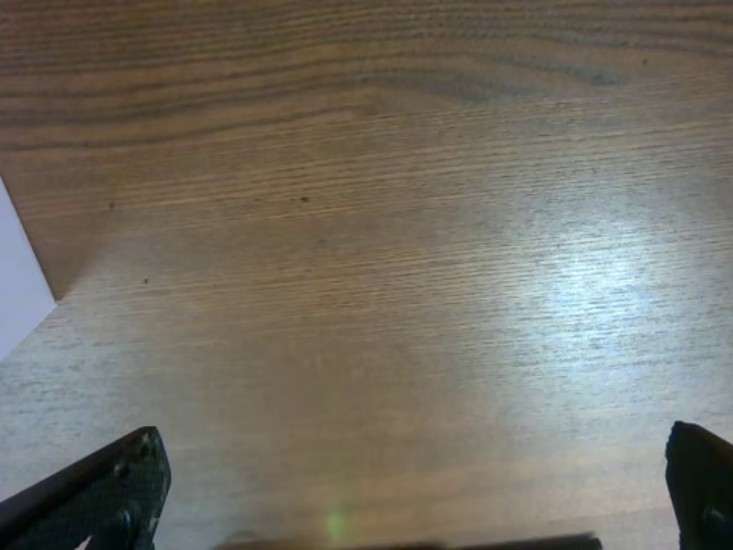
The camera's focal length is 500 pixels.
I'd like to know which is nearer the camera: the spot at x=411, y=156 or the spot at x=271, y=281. Closer: the spot at x=411, y=156
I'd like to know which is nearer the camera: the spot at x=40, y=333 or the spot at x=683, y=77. Closer: the spot at x=683, y=77
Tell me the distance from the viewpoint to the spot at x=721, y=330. The spot at x=721, y=330 sits about 24.8 centimetres away.
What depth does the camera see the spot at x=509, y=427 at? Around 28.8 centimetres.
